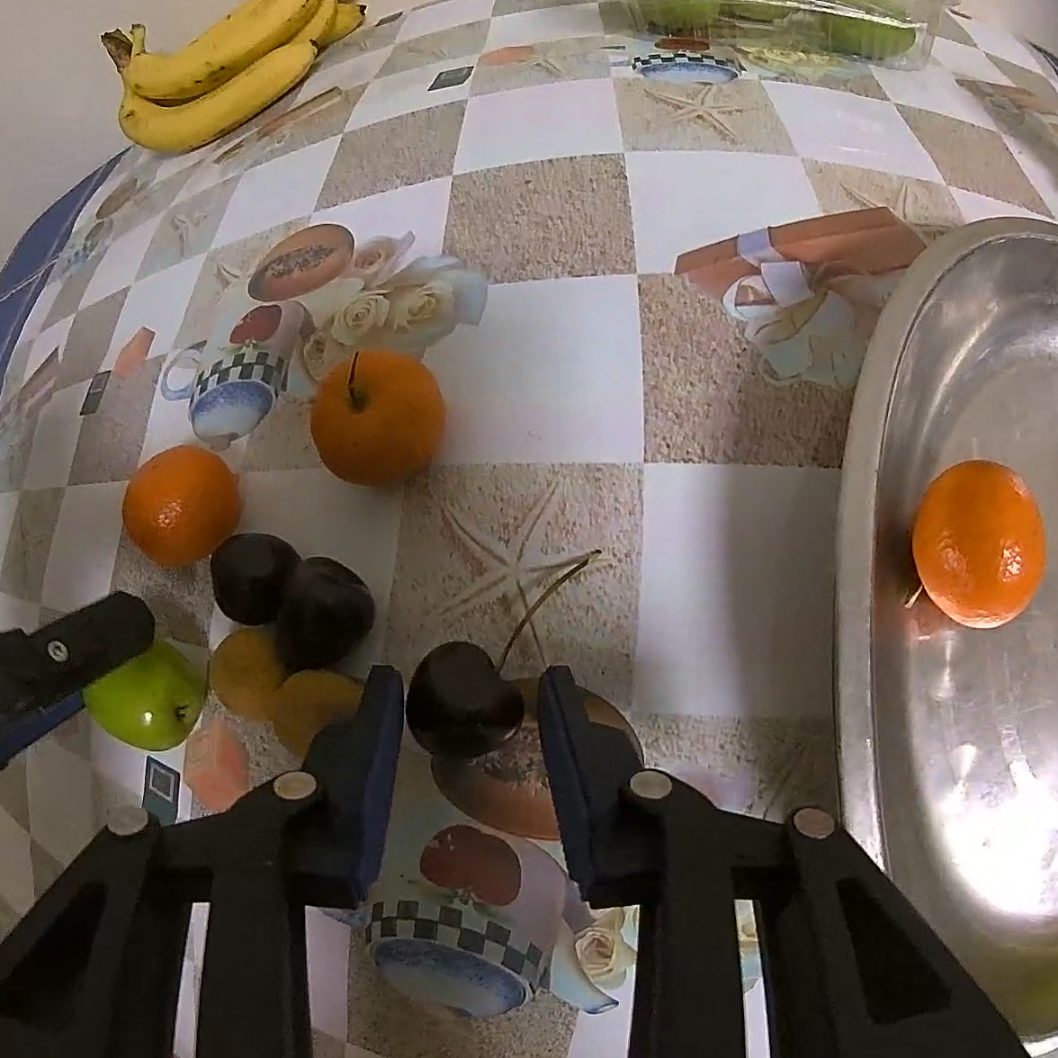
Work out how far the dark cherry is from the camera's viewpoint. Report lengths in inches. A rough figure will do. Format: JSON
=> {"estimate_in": 5}
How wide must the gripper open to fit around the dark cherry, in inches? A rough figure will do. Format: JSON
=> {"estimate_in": 1}
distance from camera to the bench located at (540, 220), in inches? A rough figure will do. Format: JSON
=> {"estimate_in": 6}
